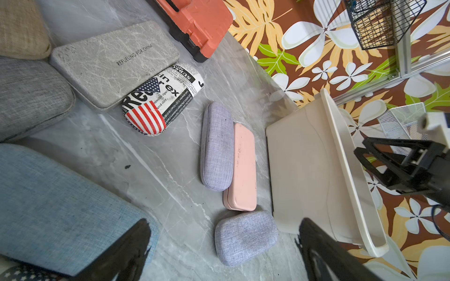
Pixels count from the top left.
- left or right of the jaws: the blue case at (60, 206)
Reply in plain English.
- Left, judging by the image.
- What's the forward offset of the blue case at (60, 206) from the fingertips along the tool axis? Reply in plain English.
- 0.026 meters forward.
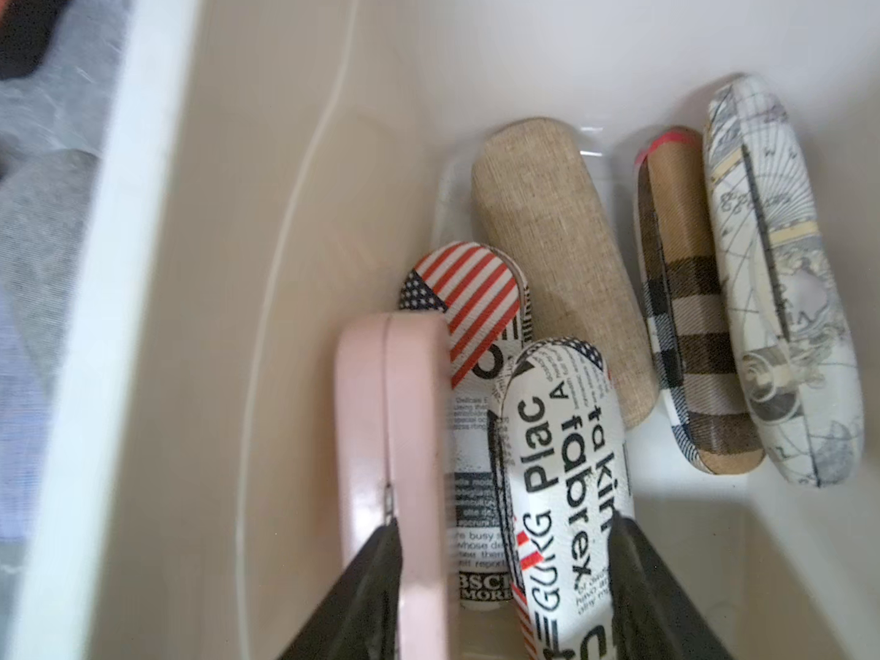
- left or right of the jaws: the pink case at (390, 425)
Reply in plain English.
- Left, judging by the image.
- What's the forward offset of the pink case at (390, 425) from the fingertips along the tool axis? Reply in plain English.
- 0.030 meters forward.
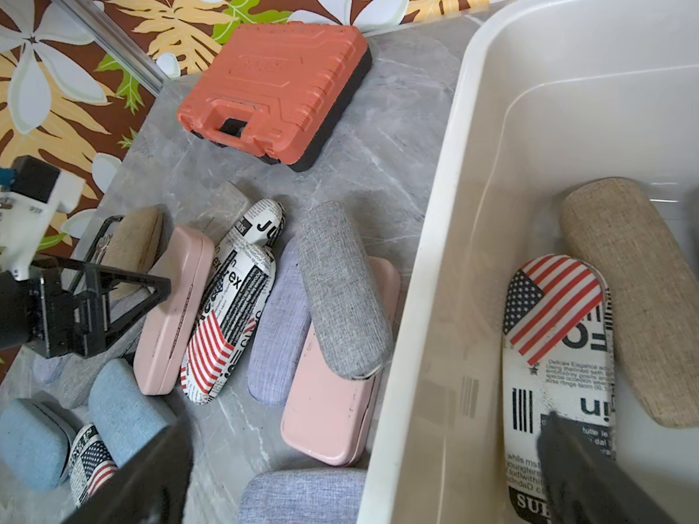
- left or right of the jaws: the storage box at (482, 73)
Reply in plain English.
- Right, judging by the image.
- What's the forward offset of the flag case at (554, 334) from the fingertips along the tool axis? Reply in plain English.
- 0.137 meters forward.
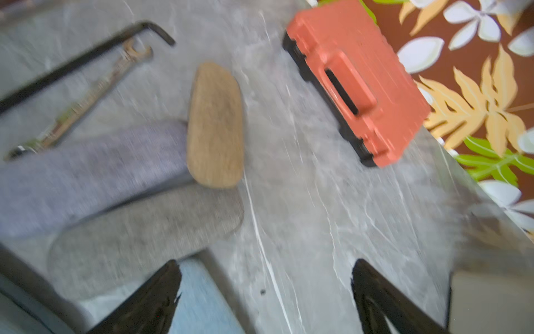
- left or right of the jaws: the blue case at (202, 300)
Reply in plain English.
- Left, judging by the image.
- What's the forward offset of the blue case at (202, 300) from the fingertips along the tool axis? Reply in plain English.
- 0.035 meters forward.
